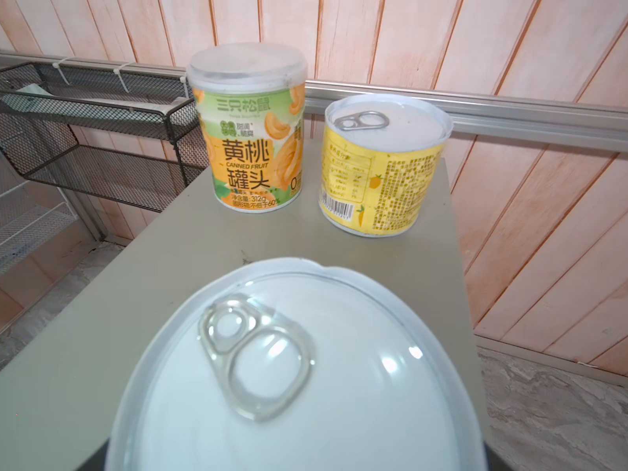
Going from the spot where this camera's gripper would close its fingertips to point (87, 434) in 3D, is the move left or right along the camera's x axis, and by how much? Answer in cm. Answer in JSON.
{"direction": "left", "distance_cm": 7.8}

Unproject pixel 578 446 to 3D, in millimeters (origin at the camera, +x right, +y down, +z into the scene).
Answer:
(377, 284, 430)

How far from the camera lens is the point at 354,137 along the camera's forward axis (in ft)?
0.496

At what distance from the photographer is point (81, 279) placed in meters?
0.547

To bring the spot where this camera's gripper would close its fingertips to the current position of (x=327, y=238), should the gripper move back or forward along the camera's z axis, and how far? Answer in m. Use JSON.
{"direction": "forward", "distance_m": 0.087}

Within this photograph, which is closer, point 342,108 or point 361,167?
point 361,167

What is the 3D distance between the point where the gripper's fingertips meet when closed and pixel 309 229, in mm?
106

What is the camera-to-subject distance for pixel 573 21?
0.897ft

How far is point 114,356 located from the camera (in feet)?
0.382

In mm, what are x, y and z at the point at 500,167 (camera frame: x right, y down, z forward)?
(238, -83, 367)

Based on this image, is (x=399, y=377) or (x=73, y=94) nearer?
(x=399, y=377)

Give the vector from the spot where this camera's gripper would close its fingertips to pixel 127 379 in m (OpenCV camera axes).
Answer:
(-0.073, 0.012, 0.016)

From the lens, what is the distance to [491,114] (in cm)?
29.7

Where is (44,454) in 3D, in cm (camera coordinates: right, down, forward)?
(-10.3, 7.8, 9.1)

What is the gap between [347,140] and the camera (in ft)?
0.488

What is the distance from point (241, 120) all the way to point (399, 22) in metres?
0.254

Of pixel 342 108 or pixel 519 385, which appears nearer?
pixel 342 108

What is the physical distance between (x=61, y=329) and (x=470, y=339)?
20.6cm

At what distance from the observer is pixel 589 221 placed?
385 mm

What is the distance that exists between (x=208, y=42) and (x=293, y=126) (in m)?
0.284

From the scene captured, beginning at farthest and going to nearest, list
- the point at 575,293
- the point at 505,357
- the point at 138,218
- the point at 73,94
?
the point at 138,218 → the point at 505,357 → the point at 575,293 → the point at 73,94

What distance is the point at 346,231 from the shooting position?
0.187m

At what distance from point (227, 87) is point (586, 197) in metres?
0.449

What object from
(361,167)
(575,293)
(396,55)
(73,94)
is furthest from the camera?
(575,293)

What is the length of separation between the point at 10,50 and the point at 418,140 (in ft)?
2.225

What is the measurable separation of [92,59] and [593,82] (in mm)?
631

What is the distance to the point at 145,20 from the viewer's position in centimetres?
33.8
